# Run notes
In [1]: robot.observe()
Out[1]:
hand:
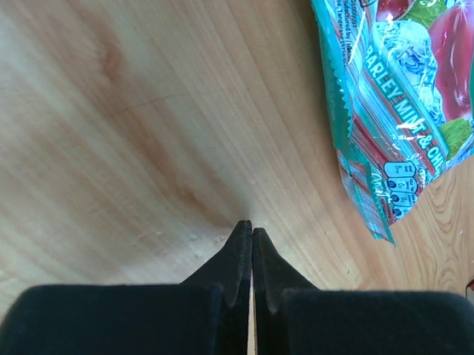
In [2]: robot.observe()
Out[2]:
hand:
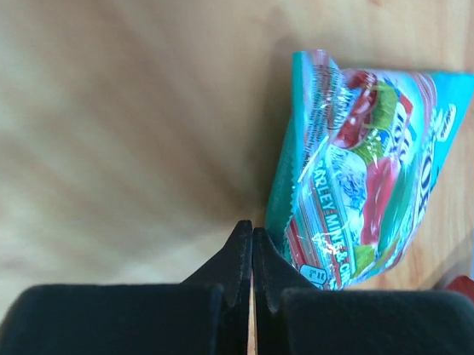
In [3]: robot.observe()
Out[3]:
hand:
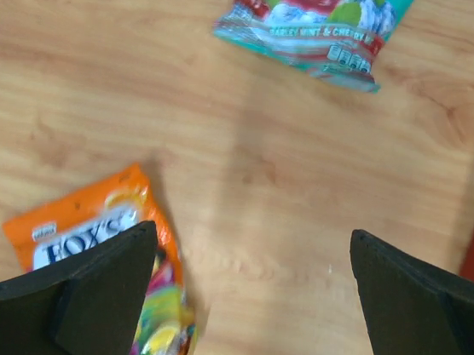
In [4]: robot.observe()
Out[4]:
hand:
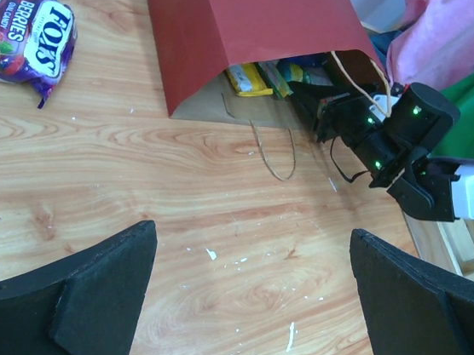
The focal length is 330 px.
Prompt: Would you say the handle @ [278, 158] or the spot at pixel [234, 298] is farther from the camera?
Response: the handle @ [278, 158]

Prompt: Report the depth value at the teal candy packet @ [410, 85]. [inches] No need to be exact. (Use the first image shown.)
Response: Depth: 5 inches.

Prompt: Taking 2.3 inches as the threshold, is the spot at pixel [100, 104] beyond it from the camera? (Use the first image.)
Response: Yes.

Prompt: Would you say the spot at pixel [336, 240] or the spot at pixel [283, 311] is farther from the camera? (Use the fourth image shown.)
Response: The spot at pixel [336, 240] sits farther back.

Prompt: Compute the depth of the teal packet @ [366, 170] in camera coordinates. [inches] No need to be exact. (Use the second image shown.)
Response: 6 inches or so.

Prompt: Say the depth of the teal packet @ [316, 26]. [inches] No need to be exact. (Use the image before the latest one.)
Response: Somewhere near 10 inches.

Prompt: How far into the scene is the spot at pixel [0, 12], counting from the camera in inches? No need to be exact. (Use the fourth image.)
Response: The spot at pixel [0, 12] sits about 13 inches away.

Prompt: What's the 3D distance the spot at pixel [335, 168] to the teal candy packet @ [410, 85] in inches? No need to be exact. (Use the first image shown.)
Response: Roughly 2 inches.

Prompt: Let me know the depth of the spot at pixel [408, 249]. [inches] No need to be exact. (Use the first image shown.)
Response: 9 inches or so.

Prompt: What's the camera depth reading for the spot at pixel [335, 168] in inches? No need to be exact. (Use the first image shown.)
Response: The camera is 7 inches from the spot at pixel [335, 168].

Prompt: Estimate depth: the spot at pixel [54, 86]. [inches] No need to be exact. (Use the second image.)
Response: Roughly 4 inches.

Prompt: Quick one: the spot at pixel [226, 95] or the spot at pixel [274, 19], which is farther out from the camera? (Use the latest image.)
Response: The farther one is the spot at pixel [226, 95].

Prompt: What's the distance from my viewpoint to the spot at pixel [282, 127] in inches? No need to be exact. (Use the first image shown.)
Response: I'd estimate 6 inches.

